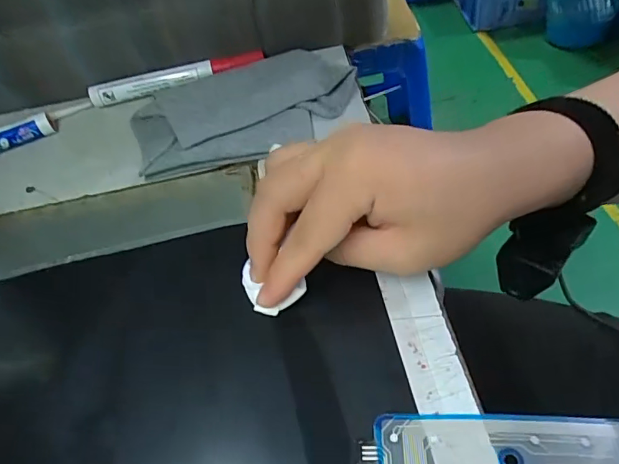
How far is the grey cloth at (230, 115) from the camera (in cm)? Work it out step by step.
Endpoints: (138, 146), (355, 79)
Real size ~ 16.4 cm
Size in pixels = sqrt((355 - 138)**2 + (146 - 79)**2) = 227 px
Focal length ~ 470 px
Depth = focal length * real size / size in pixels = 470 * 16.4 / 227 = 34.0 cm
